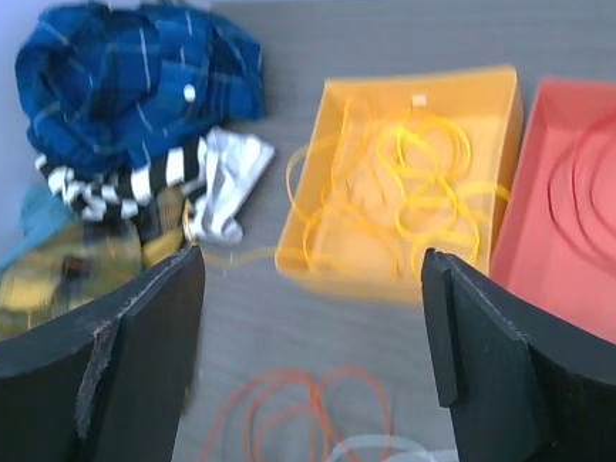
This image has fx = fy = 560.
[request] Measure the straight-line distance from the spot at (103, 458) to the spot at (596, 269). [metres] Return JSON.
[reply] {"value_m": 0.416}
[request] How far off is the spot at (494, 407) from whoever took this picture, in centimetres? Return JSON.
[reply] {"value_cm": 9.7}
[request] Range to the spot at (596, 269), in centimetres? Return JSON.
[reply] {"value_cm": 41.9}
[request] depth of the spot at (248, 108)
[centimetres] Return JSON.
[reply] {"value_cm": 63.3}
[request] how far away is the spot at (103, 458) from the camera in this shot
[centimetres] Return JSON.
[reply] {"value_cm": 8.8}
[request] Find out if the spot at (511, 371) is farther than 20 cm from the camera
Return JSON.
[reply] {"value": false}
